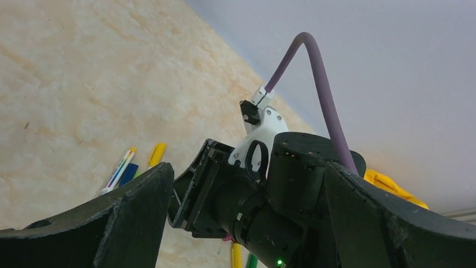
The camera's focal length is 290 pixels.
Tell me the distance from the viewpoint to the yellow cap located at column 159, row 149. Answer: That's 40.8cm.
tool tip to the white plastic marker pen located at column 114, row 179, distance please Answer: Distance is 25.8cm.
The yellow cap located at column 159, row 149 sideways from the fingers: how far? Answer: Roughly 12.6cm to the left.
